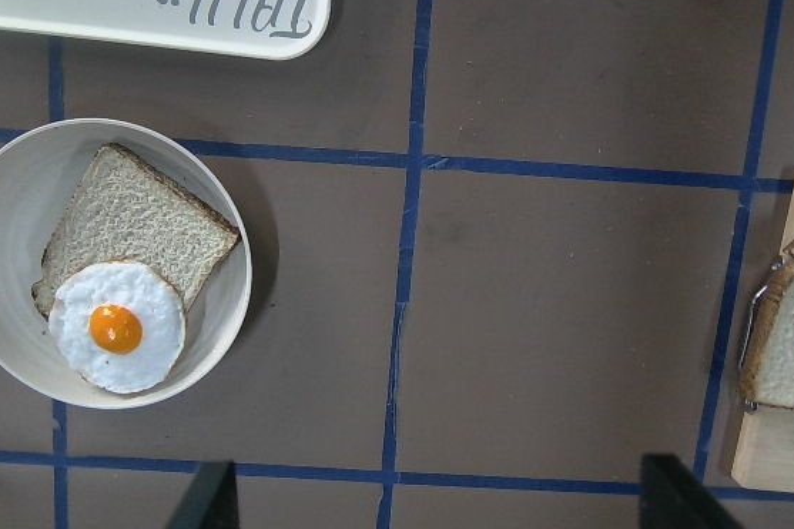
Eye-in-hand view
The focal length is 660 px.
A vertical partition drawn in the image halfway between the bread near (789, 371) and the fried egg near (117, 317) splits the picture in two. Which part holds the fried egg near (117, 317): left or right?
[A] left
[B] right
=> A
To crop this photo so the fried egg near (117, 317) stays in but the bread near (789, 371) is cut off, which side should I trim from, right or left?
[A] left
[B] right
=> B
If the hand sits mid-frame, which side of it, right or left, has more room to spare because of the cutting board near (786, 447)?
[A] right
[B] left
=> B
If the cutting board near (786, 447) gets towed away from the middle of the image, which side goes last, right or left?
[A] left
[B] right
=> A
